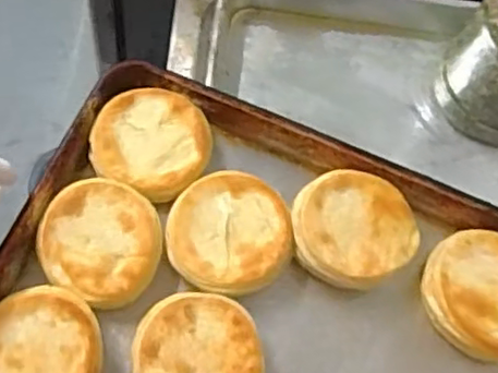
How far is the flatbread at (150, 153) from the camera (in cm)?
61.2
